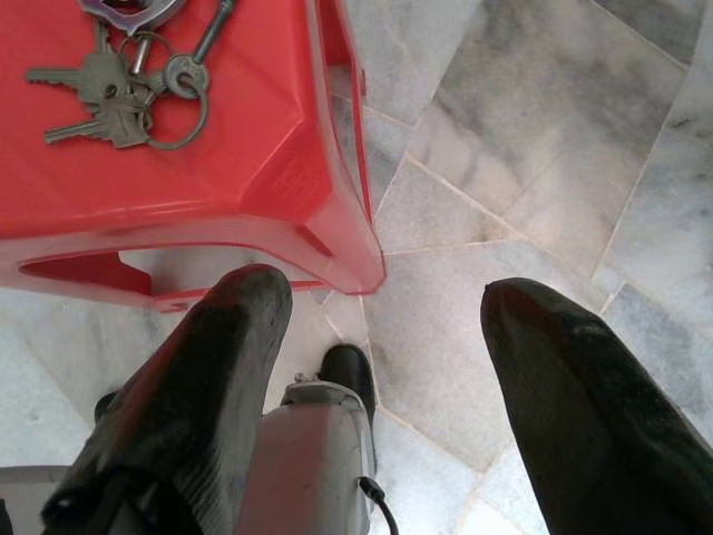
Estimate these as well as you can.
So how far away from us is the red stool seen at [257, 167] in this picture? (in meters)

0.197 metres

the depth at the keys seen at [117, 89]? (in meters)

0.193 metres

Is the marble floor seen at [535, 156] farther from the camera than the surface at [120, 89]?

Yes

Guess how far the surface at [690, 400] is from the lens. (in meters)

0.616 metres

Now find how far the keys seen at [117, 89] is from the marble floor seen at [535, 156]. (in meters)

0.573 metres

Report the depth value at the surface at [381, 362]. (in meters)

0.625 metres

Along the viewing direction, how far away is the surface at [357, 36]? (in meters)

0.657 metres

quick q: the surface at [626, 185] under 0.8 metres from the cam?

Yes

